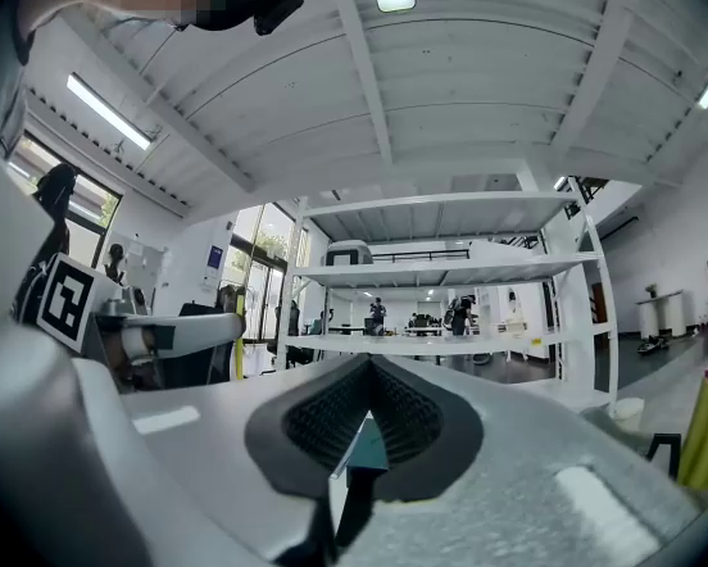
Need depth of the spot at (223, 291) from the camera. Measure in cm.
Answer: about 403.7 centimeters
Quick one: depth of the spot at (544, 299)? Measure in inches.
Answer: about 92.2 inches
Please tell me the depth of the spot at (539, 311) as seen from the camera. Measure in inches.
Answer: about 95.6 inches
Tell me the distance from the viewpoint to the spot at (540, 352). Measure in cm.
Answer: about 240.6 centimeters
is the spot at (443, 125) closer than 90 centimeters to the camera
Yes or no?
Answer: no
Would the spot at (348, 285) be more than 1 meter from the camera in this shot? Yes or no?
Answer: yes
